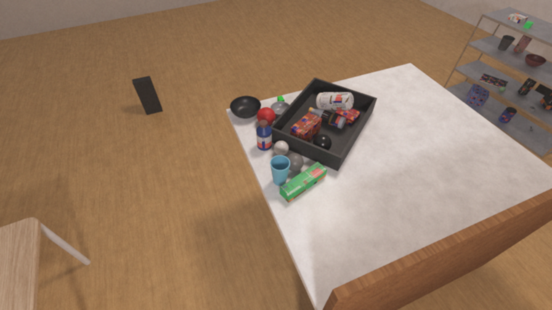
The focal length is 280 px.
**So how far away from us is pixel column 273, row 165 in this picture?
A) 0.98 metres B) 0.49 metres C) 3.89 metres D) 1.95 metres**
A)

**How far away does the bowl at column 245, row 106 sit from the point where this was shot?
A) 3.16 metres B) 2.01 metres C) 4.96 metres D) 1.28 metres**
D)

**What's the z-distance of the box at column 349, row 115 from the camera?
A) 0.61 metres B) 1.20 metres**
B)

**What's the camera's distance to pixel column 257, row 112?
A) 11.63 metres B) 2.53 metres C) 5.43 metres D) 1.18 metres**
D)

